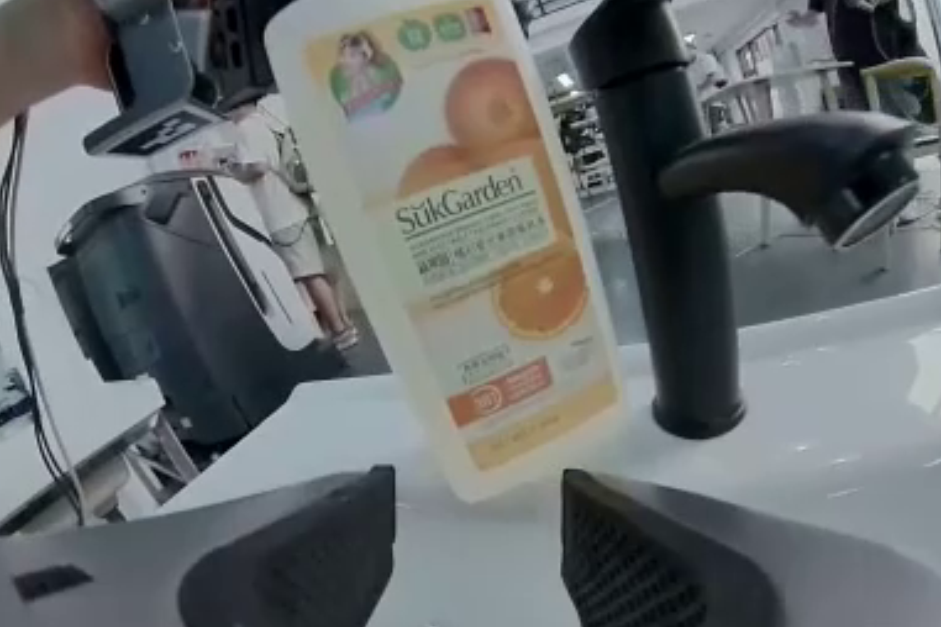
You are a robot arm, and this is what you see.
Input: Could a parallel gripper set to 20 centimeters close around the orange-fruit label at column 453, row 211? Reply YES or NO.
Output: YES
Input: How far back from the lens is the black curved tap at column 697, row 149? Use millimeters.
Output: 101
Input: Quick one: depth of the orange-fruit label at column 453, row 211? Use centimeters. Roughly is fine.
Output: 14
